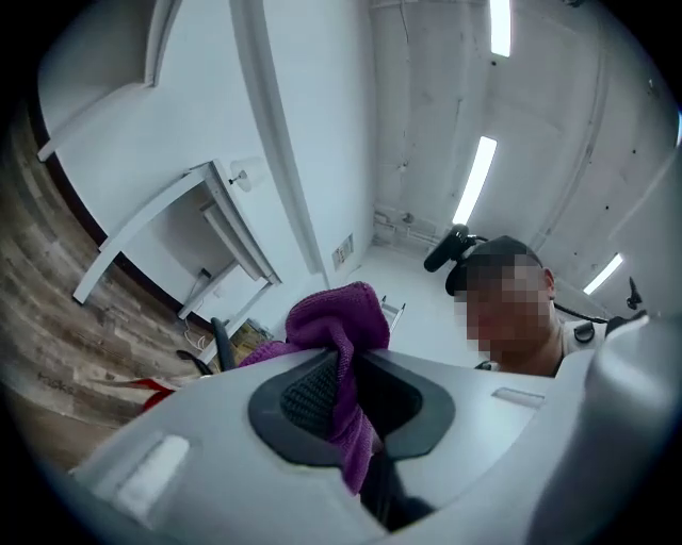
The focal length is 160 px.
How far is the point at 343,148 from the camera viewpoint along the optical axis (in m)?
1.499

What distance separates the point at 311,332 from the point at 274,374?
1.45 inches

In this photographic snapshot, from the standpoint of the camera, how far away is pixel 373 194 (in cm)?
254.0

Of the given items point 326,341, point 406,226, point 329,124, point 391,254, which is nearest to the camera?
point 326,341

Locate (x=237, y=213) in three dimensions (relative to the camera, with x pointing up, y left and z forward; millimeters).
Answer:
(235, 440, 582)

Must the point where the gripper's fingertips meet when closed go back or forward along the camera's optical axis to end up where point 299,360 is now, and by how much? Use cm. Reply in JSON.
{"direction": "back", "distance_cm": 2.6}

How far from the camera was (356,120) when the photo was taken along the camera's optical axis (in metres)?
1.439

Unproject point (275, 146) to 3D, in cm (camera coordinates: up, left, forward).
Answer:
(98.1, 53.4, 104.2)

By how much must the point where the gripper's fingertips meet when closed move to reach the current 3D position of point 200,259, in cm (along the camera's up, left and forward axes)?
(12.8, 101.8, 82.1)

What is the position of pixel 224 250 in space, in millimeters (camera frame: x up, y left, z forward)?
(144, 898, 1060)

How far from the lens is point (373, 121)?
5.499 feet

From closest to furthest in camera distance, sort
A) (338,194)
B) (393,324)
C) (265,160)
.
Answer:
(265,160), (338,194), (393,324)

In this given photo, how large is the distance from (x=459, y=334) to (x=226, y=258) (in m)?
3.011

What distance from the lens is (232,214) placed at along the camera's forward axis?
0.576 metres

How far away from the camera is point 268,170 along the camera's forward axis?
1.097 m

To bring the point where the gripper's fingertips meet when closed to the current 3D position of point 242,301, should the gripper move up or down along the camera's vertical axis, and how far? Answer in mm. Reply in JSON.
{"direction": "down", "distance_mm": 254}

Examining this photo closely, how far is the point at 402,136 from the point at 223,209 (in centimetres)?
235.2

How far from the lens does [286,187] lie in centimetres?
132.0

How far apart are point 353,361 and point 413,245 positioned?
3.211 meters

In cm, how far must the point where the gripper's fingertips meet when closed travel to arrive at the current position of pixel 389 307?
250.4

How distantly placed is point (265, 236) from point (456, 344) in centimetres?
278.4

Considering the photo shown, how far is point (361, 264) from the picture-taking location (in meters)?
3.134

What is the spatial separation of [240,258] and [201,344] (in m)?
0.740

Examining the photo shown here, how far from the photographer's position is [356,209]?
7.448 ft

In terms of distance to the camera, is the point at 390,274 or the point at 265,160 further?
the point at 390,274

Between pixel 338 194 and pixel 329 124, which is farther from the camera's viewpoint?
pixel 338 194
